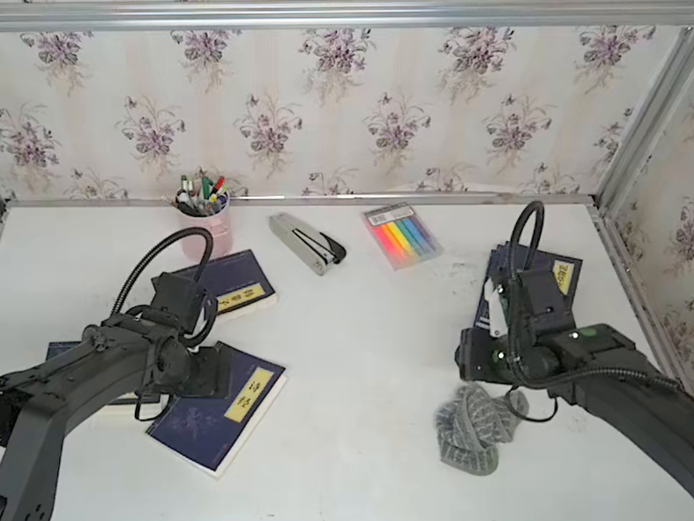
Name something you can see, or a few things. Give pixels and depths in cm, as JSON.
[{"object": "grey black stapler", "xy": [317, 257], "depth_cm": 112.1}]
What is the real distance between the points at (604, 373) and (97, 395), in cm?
46.2
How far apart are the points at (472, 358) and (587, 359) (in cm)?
20.6
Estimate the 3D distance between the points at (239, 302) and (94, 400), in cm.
49.5
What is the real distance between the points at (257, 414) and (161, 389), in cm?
14.5
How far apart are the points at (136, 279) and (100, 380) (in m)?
0.20
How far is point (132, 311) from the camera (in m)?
0.77
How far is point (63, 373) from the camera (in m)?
0.55
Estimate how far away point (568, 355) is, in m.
0.62
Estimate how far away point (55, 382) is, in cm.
53.7
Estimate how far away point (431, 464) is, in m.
0.91
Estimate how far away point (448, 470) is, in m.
0.90
